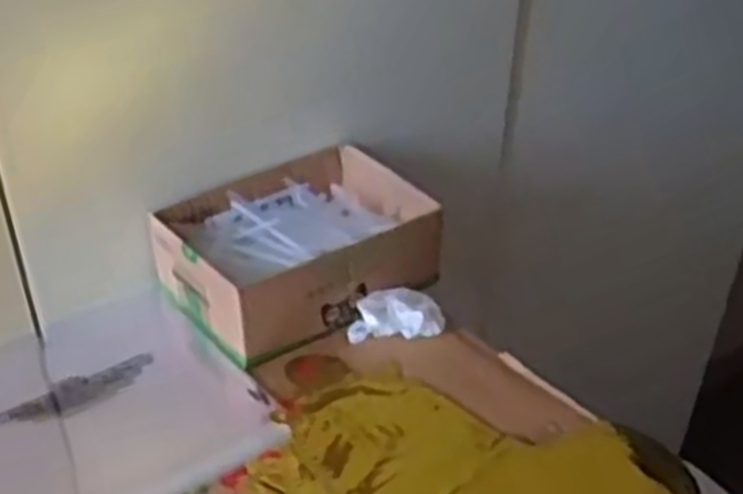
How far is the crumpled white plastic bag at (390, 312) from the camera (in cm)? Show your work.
Edges: (347, 327), (446, 321)
Actual size ≈ 7.3 cm
Size in the image = sqrt((446 - 347)^2 + (327 - 321)^2) = 99 px
Focal length ≈ 1030 px
Depth = focal length * actual size / size in the image = 1030 * 7.3 / 99 = 75.9 cm
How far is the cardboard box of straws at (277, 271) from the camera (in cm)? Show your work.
Edges: (174, 306), (437, 200)
Actual size ≈ 21.3 cm
Size in the image = sqrt((437 - 174)^2 + (306 - 200)^2) = 284 px
Depth = focal length * actual size / size in the image = 1030 * 21.3 / 284 = 77.2 cm
